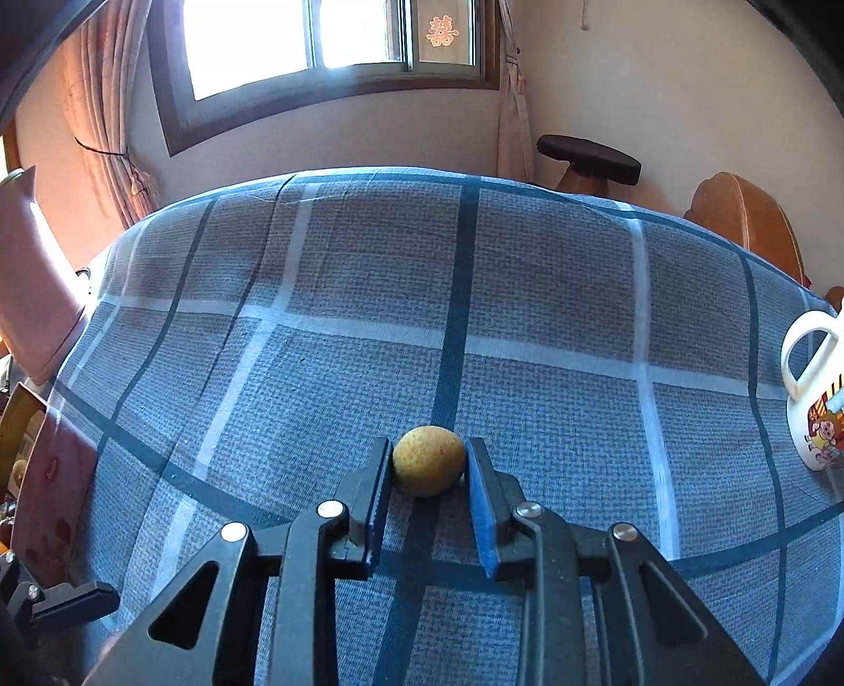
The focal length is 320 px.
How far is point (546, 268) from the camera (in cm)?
16.0
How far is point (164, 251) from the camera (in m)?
0.200
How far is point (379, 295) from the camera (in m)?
0.169
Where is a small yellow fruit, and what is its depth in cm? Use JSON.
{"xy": [429, 458], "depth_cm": 10.5}
